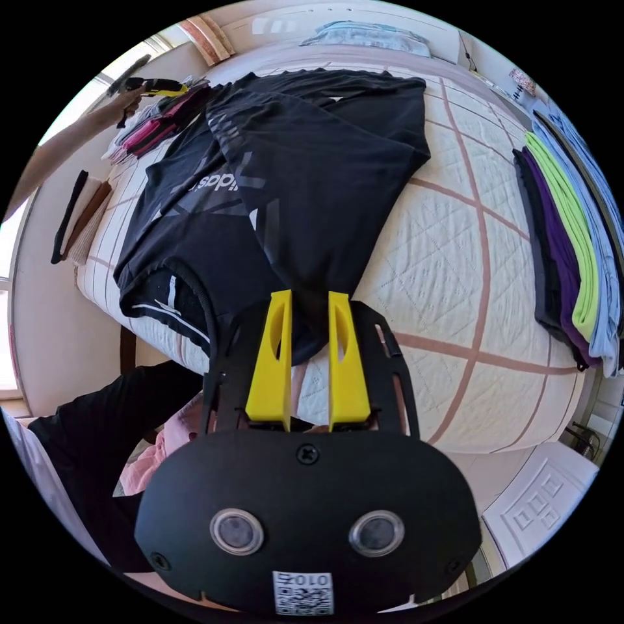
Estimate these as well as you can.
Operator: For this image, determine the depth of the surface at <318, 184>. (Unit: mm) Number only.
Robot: 152
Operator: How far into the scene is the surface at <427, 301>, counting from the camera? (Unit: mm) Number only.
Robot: 138
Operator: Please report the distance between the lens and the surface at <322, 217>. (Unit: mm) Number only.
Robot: 149
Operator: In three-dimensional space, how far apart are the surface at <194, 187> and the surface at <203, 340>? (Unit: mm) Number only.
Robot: 214
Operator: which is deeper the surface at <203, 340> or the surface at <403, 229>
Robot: surface at <203, 340>
